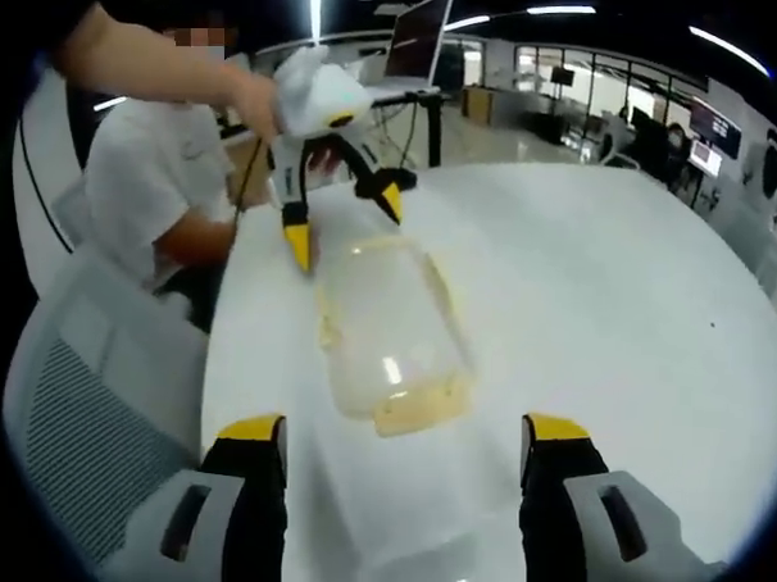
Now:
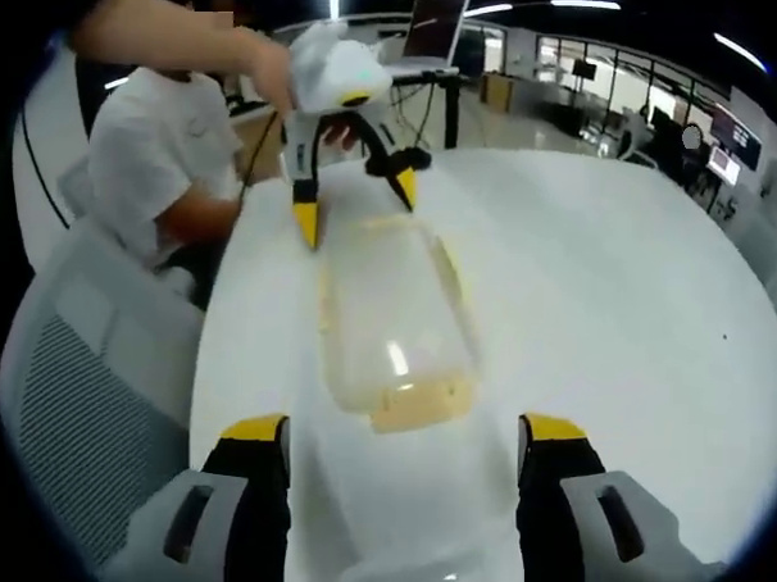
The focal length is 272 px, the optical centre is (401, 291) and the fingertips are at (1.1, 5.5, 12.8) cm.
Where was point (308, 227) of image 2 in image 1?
[300, 249]
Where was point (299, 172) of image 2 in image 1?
[288, 195]
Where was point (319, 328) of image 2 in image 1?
[321, 344]
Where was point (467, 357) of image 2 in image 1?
[460, 363]
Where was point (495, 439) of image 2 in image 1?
[492, 437]
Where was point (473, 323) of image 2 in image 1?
[465, 332]
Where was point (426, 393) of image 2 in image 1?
[423, 396]
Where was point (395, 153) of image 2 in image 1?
[379, 171]
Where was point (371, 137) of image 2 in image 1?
[354, 158]
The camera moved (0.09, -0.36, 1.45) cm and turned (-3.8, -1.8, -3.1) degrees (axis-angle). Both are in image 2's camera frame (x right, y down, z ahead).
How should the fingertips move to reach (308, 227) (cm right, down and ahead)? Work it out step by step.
In image 1: (300, 249)
Lens distortion: small
Without the rotation = (300, 249) rotated by (3.8, 1.8, 3.1) degrees = (311, 226)
Disparity in x = 311 - 308 = 3 px, too small to triangulate
Depth by eye ~ 24.6 cm
Right of the camera ~ -9.0 cm
Down from the camera ~ -6.1 cm
From the fingertips = (right, down, depth) - fingertips = (-9.0, -6.1, 24.6) - (1.1, 5.5, 12.8) = (-10.1, -11.6, 11.8) cm
Between the fingers? no
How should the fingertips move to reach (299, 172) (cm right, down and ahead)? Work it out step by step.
In image 1: (288, 195)
Lens distortion: too large to triangulate
Depth by eye ~ 22.0 cm
Right of the camera ~ -9.4 cm
Down from the camera ~ -10.9 cm
From the fingertips = (right, down, depth) - fingertips = (-9.4, -10.9, 22.0) - (1.1, 5.5, 12.8) = (-10.5, -16.4, 9.2) cm
Between the fingers? no
